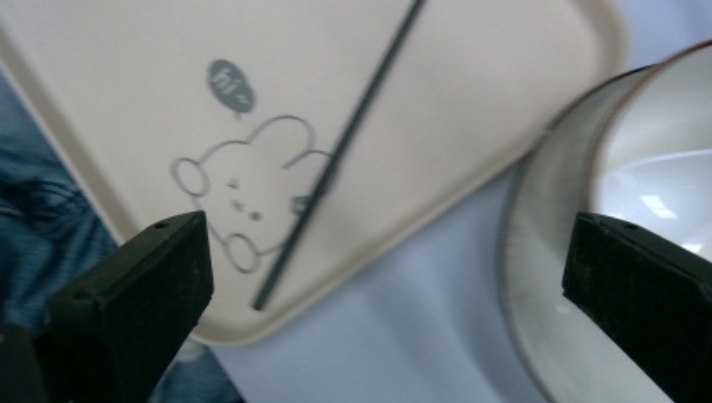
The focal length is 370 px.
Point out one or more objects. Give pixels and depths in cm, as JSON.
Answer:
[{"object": "chopstick", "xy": [346, 136], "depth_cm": 18.5}, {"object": "rabbit drawing", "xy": [252, 183], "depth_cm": 18.4}]

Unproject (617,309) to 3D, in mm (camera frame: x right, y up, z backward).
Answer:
(56, -23, -77)

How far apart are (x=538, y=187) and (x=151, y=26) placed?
0.680 feet

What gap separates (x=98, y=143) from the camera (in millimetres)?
186

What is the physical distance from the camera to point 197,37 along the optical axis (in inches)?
7.45

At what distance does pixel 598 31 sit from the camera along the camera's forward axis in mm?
185

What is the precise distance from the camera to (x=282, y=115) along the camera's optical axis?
0.186 m

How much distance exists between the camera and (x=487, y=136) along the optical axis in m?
0.184

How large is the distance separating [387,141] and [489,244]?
0.074 m

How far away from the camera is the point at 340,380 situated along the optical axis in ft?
0.594

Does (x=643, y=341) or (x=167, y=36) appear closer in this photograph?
(x=643, y=341)

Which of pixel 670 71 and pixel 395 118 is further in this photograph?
pixel 395 118

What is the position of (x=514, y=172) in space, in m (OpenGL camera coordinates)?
(0.082, 0.015, -0.187)

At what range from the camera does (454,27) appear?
0.619ft

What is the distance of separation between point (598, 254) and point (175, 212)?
0.178 m

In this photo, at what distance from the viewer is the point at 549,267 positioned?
16.9 cm

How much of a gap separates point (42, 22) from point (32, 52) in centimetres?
1.7
